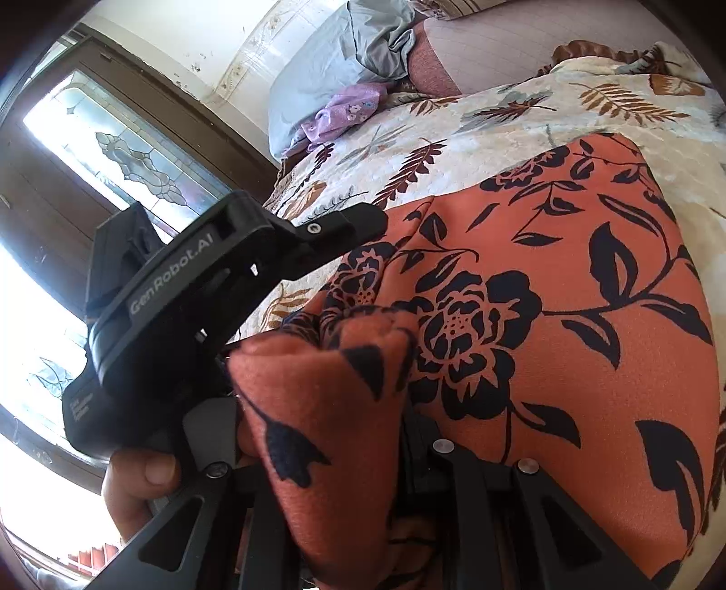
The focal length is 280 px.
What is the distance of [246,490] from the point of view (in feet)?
0.211

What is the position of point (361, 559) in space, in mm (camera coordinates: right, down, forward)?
(-1, 62, 52)

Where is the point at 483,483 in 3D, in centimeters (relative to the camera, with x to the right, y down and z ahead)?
(3.2, 4.4, 6.1)

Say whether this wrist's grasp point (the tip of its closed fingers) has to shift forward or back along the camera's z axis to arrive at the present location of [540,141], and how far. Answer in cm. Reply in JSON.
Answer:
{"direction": "forward", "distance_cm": 6.8}

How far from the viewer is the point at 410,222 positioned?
166 mm

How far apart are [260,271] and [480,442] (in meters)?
0.102

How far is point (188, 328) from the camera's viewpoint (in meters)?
0.079

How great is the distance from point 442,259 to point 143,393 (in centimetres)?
14.7

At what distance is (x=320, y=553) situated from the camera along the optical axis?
0.048 meters

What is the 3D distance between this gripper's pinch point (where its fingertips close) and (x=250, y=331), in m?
0.254

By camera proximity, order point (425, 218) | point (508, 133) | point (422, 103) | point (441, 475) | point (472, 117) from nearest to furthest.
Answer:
point (441, 475), point (425, 218), point (508, 133), point (472, 117), point (422, 103)

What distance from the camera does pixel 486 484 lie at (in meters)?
0.062

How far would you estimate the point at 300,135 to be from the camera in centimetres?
60.4

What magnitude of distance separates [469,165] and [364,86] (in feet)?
1.348

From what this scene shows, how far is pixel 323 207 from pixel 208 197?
2.627ft

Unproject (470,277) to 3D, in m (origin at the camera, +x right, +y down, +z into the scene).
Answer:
(0.050, -0.020, 0.128)

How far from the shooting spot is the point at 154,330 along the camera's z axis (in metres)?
0.062

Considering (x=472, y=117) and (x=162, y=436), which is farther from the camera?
(x=472, y=117)

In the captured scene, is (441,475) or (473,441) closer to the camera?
(441,475)

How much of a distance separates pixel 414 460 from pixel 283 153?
81.8 cm

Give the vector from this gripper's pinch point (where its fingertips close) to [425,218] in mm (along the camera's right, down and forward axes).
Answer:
(35, -99, 34)

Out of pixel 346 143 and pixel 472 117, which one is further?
pixel 346 143

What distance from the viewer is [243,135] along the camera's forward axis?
0.946 meters

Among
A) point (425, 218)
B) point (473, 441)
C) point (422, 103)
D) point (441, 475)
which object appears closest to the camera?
point (441, 475)

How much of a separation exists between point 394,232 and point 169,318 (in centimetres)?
13.8

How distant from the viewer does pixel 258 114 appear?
2.982 ft

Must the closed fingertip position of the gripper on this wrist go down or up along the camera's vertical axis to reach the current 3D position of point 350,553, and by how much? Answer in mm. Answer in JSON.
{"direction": "down", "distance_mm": 21}
